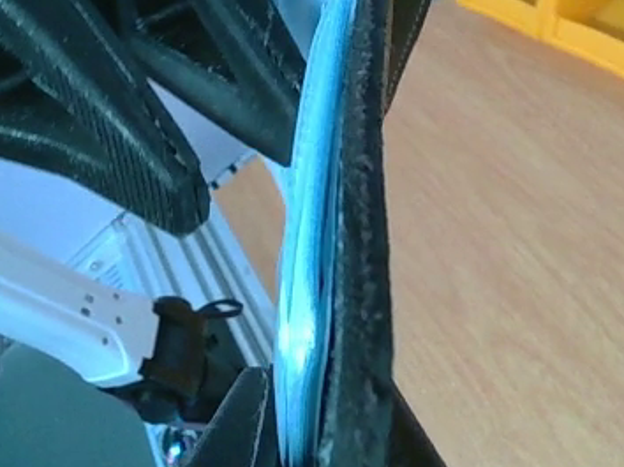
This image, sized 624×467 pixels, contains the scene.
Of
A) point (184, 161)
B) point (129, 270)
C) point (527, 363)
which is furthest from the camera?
point (129, 270)

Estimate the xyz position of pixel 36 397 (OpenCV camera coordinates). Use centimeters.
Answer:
(-30.9, 18.2, 79.6)

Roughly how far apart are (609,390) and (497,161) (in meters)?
0.225

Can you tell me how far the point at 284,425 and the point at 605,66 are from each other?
23.88 inches

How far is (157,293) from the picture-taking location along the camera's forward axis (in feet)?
2.553

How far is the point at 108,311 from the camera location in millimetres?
508

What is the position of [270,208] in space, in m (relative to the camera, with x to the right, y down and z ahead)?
(-0.045, -0.028, 0.757)

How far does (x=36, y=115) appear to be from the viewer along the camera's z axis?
0.127 meters

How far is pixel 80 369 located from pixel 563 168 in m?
0.424

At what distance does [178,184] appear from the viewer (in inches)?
3.88

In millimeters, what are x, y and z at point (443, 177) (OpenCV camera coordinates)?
(125, -54, 660)

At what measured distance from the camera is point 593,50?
596 millimetres

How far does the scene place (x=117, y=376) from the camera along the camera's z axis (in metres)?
0.518

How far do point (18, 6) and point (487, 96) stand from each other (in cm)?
62.9

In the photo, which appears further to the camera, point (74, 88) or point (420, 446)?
point (74, 88)

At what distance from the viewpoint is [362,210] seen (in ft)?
0.206

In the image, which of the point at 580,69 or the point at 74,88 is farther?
the point at 580,69

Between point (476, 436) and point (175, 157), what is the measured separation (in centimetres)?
48.8

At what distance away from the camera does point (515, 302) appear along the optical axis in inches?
22.39

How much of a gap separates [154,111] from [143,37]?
0.058 metres

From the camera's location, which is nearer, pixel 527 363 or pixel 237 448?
pixel 237 448

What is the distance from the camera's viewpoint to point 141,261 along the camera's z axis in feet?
2.684

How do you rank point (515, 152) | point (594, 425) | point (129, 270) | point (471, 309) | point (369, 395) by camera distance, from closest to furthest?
point (369, 395)
point (594, 425)
point (471, 309)
point (515, 152)
point (129, 270)
